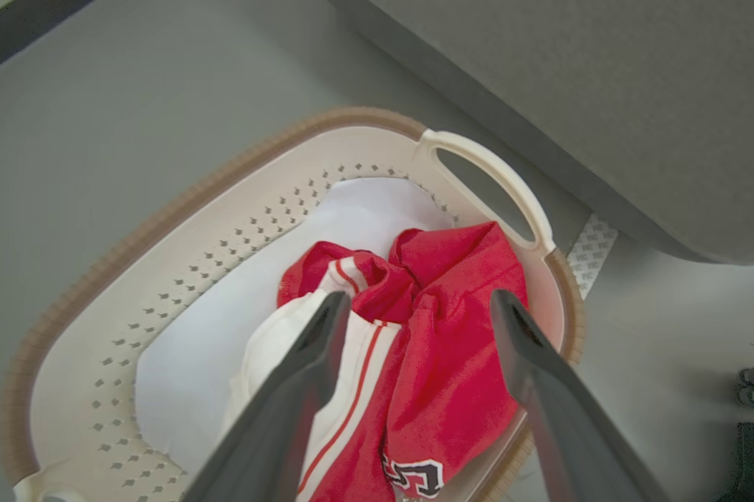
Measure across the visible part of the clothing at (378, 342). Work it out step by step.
True size ≈ 14.8 cm
Endpoints: (366, 251), (399, 488)
Size in pixels = √((399 - 366)² + (488 - 251)²) = 239 px
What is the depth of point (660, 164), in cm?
26.1
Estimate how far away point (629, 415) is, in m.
0.375
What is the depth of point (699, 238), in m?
0.294
